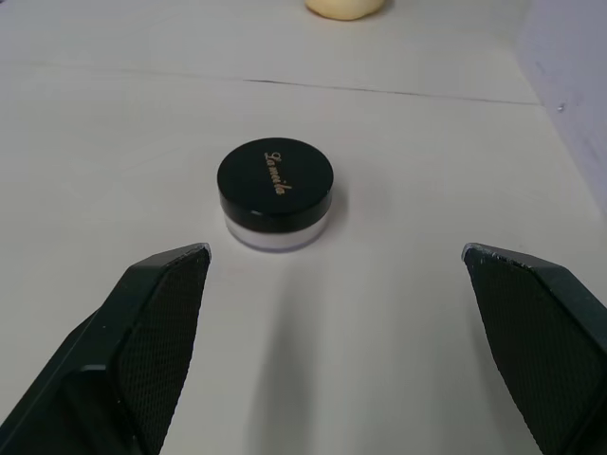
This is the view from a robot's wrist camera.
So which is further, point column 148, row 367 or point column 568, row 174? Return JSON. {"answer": "point column 568, row 174"}
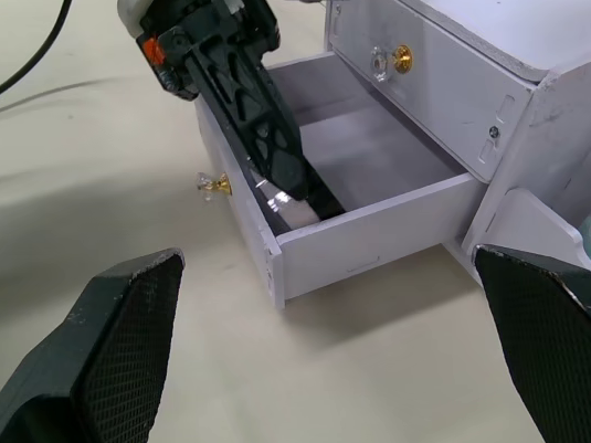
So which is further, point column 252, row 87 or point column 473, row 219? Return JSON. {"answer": "point column 473, row 219"}
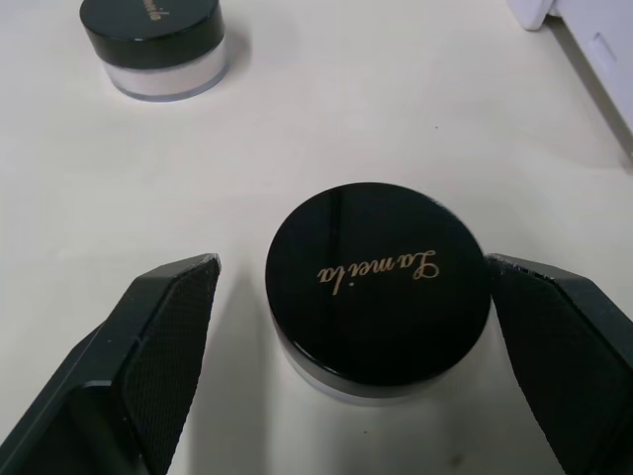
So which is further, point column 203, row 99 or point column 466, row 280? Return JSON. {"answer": "point column 203, row 99"}
